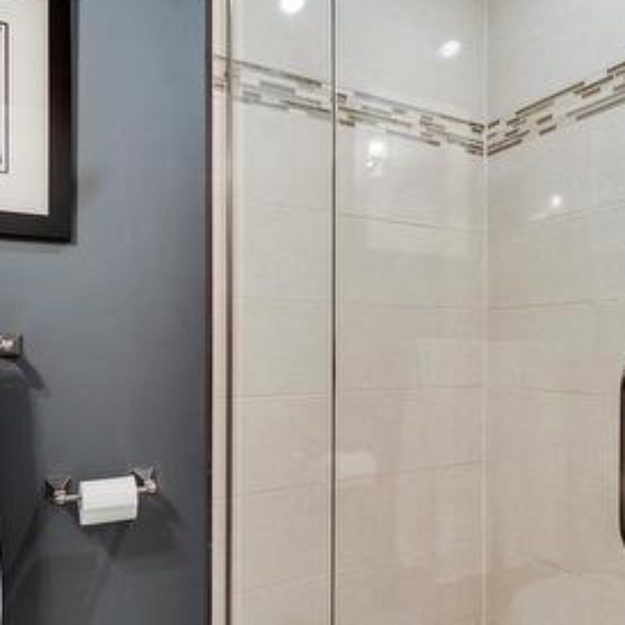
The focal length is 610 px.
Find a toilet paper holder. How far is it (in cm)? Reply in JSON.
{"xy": [71, 496], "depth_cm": 106.6}
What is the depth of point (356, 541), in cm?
130.7
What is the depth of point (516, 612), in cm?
141.0
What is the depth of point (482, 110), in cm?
144.4
